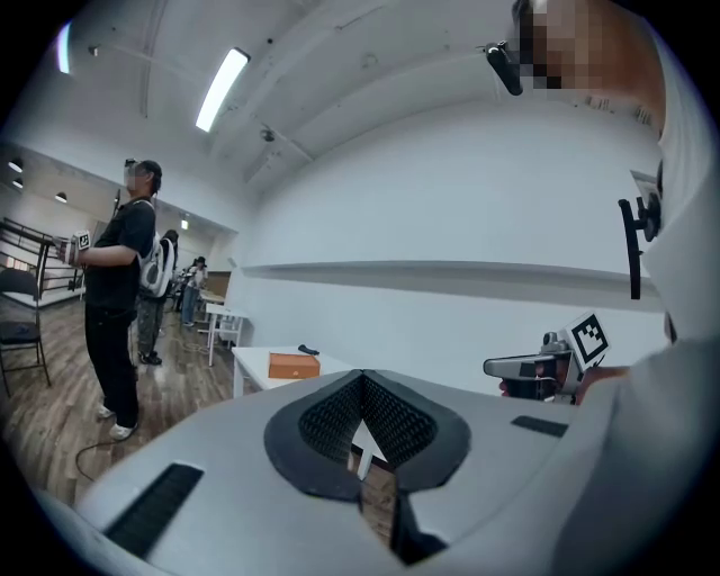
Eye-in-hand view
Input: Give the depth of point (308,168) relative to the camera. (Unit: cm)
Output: 202.9 centimeters
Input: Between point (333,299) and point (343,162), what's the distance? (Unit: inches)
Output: 58.7 inches
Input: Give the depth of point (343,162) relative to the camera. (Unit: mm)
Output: 1611 millimeters
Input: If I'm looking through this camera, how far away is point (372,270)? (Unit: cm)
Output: 130.9 centimeters
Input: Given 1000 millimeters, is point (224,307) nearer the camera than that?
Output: no
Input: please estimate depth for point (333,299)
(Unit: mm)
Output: 1476 millimeters
